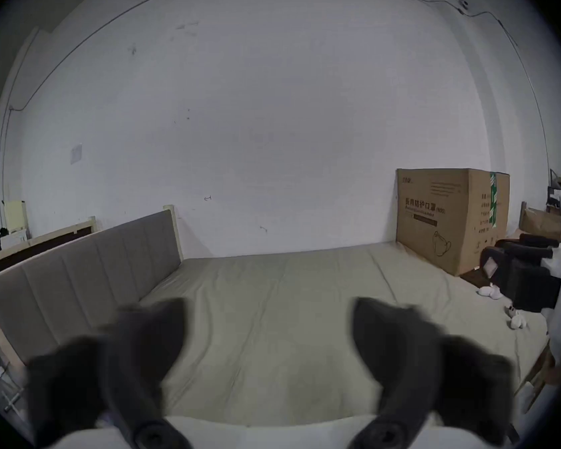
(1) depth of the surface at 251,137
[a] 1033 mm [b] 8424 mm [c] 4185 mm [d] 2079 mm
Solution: a
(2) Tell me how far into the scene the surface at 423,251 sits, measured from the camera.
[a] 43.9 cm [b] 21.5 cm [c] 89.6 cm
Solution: c
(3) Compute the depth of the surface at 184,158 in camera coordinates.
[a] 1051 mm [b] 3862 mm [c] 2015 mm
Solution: a
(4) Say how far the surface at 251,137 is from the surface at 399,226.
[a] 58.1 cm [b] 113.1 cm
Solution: b
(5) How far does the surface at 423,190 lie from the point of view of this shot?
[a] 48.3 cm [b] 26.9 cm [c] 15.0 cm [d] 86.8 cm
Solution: d
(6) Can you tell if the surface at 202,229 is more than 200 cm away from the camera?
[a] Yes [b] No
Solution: b
